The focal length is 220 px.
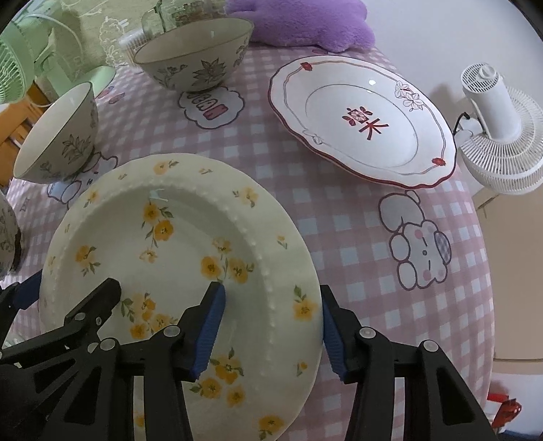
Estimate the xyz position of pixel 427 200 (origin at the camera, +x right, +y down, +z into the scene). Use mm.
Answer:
(134, -19, 158)

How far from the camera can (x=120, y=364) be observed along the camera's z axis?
5.6cm

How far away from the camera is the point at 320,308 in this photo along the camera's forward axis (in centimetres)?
9.7

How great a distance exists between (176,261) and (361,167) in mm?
132

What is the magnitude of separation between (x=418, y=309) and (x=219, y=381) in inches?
5.51

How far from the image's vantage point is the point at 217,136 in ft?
0.602

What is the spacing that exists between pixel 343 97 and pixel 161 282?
0.231 metres

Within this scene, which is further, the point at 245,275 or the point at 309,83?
the point at 309,83

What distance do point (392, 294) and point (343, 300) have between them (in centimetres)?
3.6

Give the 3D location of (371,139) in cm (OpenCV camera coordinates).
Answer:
(8.8, -7.3, 17.5)

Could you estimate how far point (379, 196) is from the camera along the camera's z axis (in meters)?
0.158

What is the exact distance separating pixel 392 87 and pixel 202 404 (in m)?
0.327

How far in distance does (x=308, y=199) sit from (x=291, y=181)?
1.9 centimetres

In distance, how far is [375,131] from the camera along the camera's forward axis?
0.180 metres

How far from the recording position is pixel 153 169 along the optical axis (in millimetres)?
131

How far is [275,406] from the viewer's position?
0.261 feet

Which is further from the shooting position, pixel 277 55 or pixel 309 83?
pixel 277 55

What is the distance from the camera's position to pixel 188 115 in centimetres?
19.7

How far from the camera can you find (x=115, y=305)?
0.393 feet

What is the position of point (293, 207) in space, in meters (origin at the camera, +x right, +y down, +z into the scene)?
(0.015, -0.009, 0.155)

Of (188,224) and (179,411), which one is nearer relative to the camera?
(179,411)

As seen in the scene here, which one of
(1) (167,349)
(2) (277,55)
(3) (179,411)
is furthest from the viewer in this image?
(2) (277,55)

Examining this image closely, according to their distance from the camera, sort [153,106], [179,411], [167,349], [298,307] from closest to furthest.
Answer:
[179,411] → [167,349] → [298,307] → [153,106]
